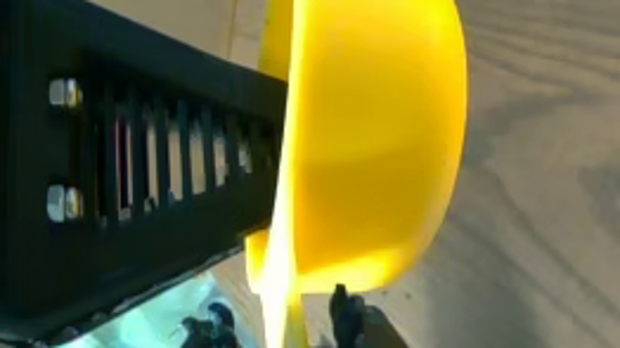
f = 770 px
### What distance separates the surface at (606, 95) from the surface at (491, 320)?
about 4.7 inches

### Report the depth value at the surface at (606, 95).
about 11.7 inches

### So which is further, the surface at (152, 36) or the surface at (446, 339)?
the surface at (446, 339)

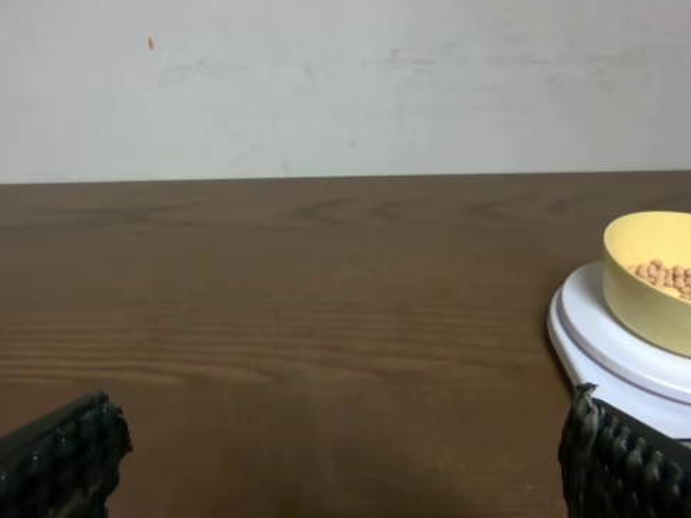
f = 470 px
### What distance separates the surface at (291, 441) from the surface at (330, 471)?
about 1.2 inches

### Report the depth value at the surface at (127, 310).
about 15.3 inches

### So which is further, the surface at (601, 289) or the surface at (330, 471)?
the surface at (601, 289)

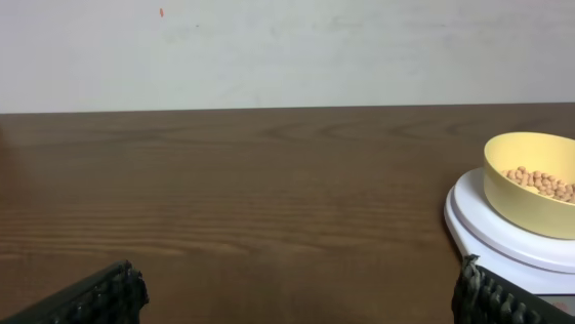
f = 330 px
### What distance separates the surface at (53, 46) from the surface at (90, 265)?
about 17.0 inches

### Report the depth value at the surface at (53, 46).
about 22.3 inches

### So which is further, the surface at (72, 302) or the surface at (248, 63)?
the surface at (248, 63)

